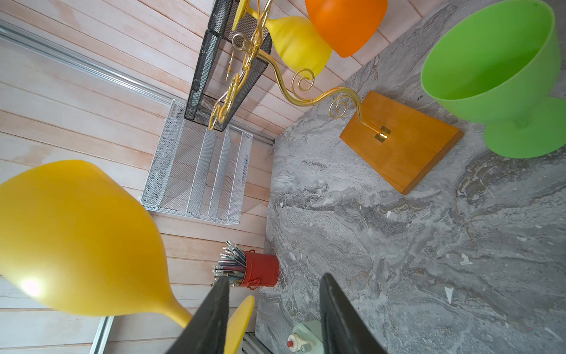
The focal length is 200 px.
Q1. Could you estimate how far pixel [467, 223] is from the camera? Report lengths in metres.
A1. 0.275 m

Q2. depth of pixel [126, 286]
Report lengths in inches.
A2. 5.2 in

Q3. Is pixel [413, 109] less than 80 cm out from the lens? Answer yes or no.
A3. yes

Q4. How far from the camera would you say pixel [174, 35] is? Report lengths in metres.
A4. 0.550 m

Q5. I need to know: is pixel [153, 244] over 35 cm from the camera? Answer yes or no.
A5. no

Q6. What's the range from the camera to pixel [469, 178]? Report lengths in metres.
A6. 0.284 m

